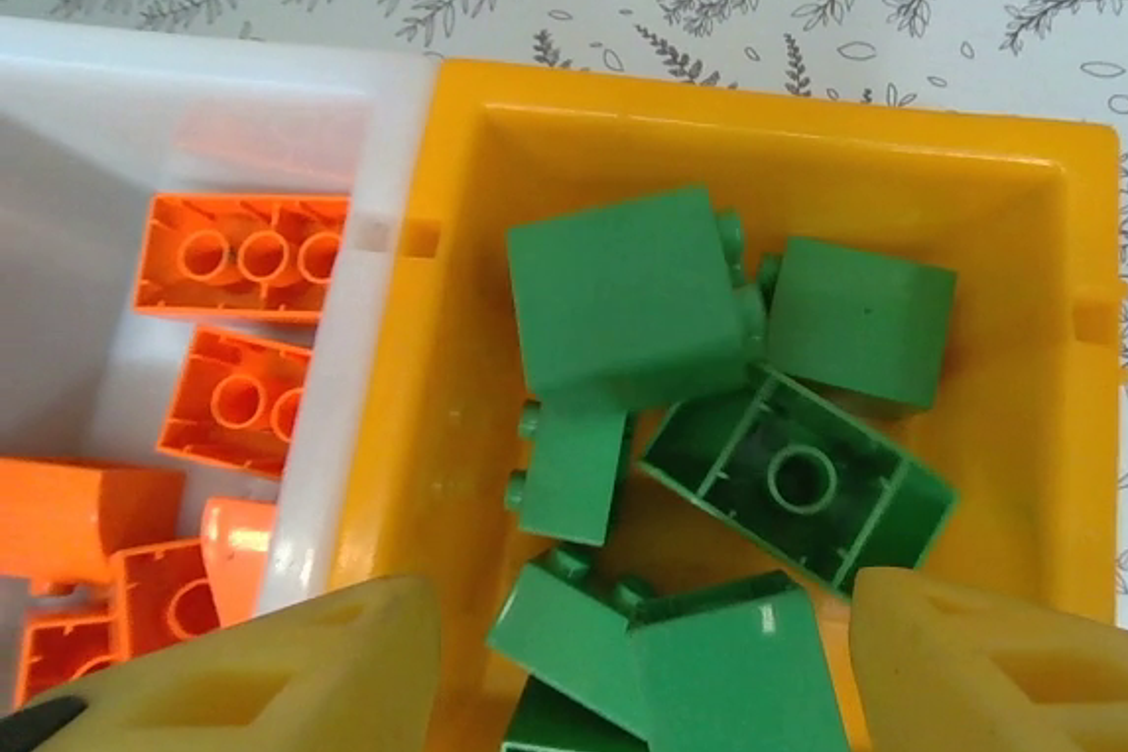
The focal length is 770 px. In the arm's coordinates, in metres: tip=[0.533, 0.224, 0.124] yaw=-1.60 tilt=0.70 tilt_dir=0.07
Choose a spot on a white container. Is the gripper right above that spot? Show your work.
White container: at (115, 117)
Going straight down, the gripper lands at: (675, 560)
Error right in the image ≈ -0.116 m
Error up in the image ≈ 0.095 m
Image right, in the arm's axes = (cos(yaw), sin(yaw)) = (cos(-1.60), sin(-1.60)) = (-0.029, -1.000)
Image up, in the arm's axes = (-sin(yaw), cos(yaw)) = (1.000, -0.029)
Move = error right × image right + error up × image up = -0.116 × (-0.029, -1.000) + 0.095 × (1.000, -0.029) = (0.098, 0.113) m
Goal = tip + move = (0.533, 0.224) + (0.098, 0.113) = (0.631, 0.337) m
Length of the move = √(0.098² + 0.113²) = 0.150 m
Lined up (within 0.02 m)? 0.150 ≥ 0.02, so no
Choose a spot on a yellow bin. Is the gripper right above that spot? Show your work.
Yellow bin: at (1004, 201)
Going straight down, the gripper lands at: (675, 560)
Error right in the image ≈ 0.064 m
Error up in the image ≈ 0.066 m
Image right, in the arm's axes = (cos(yaw), sin(yaw)) = (cos(-1.60), sin(-1.60)) = (-0.029, -1.000)
Image up, in the arm's axes = (-sin(yaw), cos(yaw)) = (1.000, -0.029)
Move = error right × image right + error up × image up = 0.064 × (-0.029, -1.000) + 0.066 × (1.000, -0.029) = (0.064, -0.066) m
Goal = tip + move = (0.533, 0.224) + (0.064, -0.066) = (0.597, 0.158) m
Length of the move = √(0.064² + (-0.066)²) = 0.092 m
Lined up (within 0.02 m)? 0.092 ≥ 0.02, so no
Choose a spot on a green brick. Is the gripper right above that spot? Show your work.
Green brick: at (729, 658)
Going straight down, the gripper lands at: (675, 560)
Error right in the image ≈ 0.010 m
Error up in the image ≈ -0.013 m
Image right, in the arm's axes = (cos(yaw), sin(yaw)) = (cos(-1.60), sin(-1.60)) = (-0.029, -1.000)
Image up, in the arm's axes = (-sin(yaw), cos(yaw)) = (1.000, -0.029)
Move = error right × image right + error up × image up = 0.010 × (-0.029, -1.000) + (-0.013) × (1.000, -0.029) = (-0.013, -0.010) m
Goal = tip + move = (0.533, 0.224) + (-0.013, -0.010) = (0.520, 0.214) m
Length of the move = √((-0.013)² + (-0.010)²) = 0.016 m
Lined up (within 0.02 m)? 0.016 < 0.02, so yes
